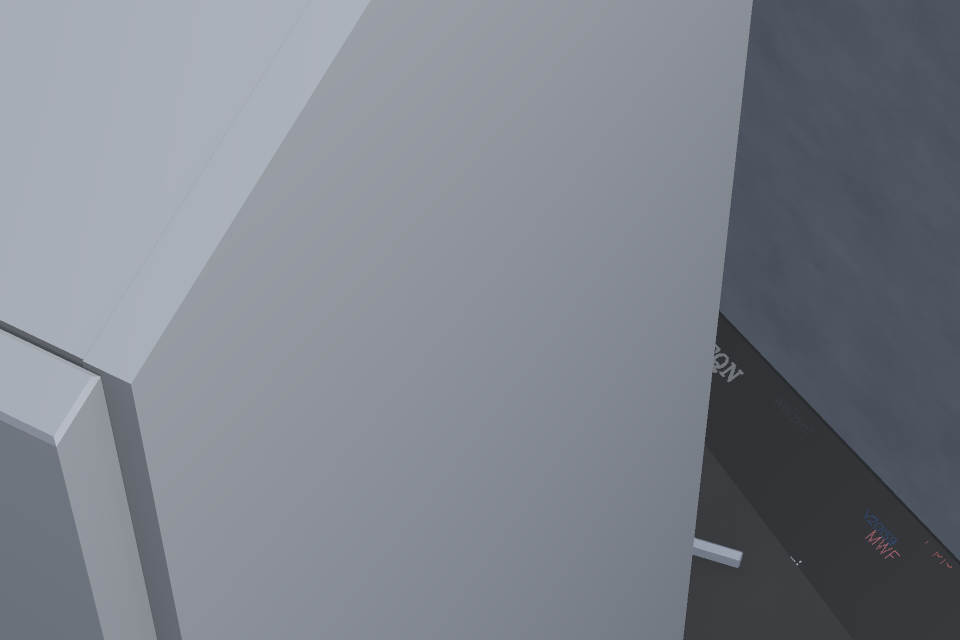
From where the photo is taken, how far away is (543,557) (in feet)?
3.30

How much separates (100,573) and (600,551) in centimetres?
44.1

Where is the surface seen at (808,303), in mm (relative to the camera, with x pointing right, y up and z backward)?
(187, 9, -2168)

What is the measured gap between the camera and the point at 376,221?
2.308 ft

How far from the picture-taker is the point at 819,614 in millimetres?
1385

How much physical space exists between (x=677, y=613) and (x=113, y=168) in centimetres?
67.7

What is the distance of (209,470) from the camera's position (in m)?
0.67

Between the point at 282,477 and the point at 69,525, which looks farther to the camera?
the point at 282,477

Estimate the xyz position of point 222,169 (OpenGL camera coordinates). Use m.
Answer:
(-0.042, 0.025, -0.625)

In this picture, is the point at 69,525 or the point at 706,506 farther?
the point at 706,506

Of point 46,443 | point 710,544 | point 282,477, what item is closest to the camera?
point 46,443

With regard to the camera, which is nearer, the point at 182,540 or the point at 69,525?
the point at 69,525

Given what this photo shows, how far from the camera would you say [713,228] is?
103.2cm

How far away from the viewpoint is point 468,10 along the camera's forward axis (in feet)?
2.30

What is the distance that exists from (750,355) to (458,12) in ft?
2.46

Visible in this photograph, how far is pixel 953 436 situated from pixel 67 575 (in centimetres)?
149.4

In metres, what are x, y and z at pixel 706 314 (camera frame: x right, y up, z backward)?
(0.064, 0.002, -1.080)

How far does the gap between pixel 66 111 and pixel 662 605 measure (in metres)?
0.64

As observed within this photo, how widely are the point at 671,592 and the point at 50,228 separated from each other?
0.65 metres

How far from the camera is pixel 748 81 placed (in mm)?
2047

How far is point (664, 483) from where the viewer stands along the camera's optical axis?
3.735 feet

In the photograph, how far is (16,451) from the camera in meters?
0.61

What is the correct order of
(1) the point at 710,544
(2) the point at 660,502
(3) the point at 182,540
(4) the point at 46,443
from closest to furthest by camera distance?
1. (4) the point at 46,443
2. (3) the point at 182,540
3. (2) the point at 660,502
4. (1) the point at 710,544
